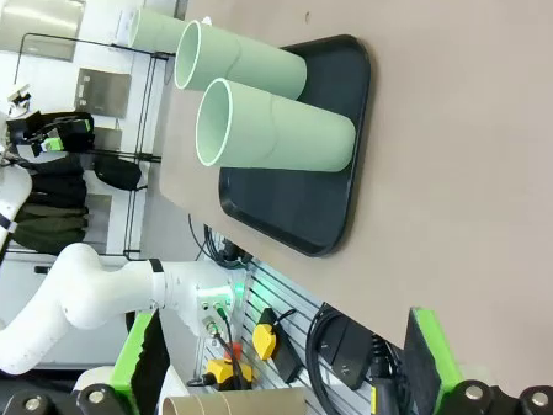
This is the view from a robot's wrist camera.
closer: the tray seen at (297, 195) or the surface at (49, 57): tray seen at (297, 195)
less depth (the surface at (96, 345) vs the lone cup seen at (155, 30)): lone cup seen at (155, 30)
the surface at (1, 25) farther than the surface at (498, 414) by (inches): 129.4
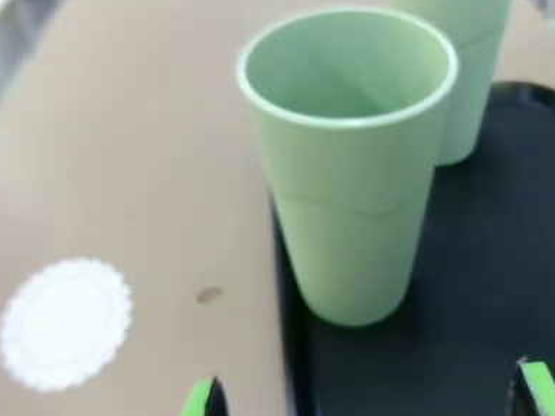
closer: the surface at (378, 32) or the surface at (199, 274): surface at (378, 32)
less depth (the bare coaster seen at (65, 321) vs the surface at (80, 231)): bare coaster seen at (65, 321)
